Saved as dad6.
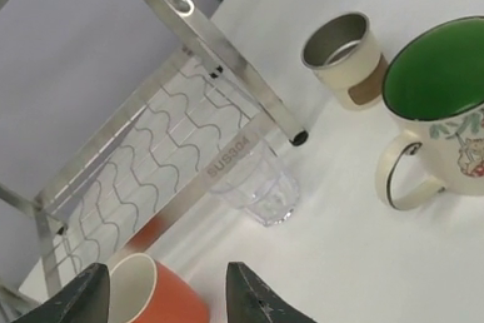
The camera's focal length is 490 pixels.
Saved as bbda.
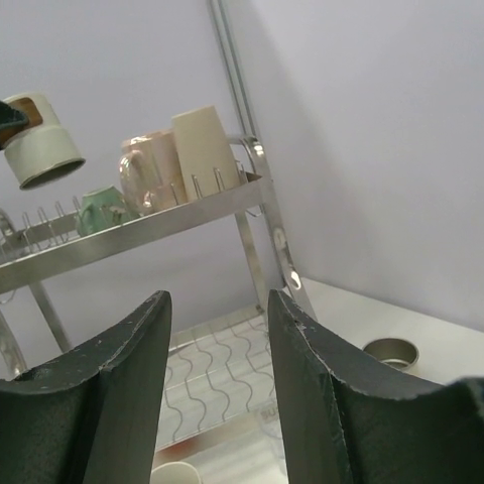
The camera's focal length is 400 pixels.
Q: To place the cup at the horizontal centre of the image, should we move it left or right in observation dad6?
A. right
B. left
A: B
